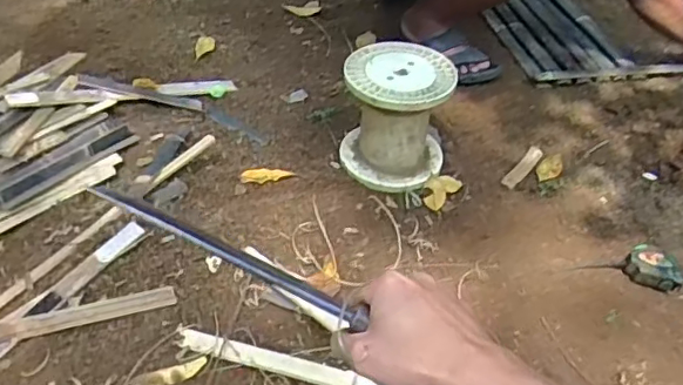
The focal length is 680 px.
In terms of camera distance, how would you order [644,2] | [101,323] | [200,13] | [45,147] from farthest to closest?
[200,13]
[644,2]
[45,147]
[101,323]

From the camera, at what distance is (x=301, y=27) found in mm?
1826

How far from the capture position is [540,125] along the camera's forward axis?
1.51m

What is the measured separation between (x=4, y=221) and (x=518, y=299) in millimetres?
819

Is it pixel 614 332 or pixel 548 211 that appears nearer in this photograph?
pixel 614 332

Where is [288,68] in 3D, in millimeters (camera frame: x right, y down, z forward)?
(-129, -299, 1633)

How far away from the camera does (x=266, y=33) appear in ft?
5.82

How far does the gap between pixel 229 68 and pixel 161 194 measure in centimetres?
55.5

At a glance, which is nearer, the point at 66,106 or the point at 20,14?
the point at 66,106

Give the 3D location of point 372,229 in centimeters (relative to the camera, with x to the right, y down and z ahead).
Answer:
(5.5, 6.5, 118.6)

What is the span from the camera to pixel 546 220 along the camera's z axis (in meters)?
1.24

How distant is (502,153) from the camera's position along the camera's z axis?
4.638 ft

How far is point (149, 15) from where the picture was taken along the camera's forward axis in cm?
175.9

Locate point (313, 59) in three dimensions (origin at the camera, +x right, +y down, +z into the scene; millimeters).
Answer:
(-69, -332, 1684)

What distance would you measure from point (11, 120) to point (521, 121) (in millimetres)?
1044

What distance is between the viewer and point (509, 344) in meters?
1.03

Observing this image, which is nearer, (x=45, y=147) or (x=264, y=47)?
(x=45, y=147)

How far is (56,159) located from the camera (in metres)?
1.13

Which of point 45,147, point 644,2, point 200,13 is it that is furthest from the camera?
point 200,13

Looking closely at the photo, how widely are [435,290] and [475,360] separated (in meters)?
0.07

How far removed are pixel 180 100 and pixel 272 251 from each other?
43.1 cm

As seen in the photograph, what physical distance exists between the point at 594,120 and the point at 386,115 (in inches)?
23.39

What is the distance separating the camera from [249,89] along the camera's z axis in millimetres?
1512
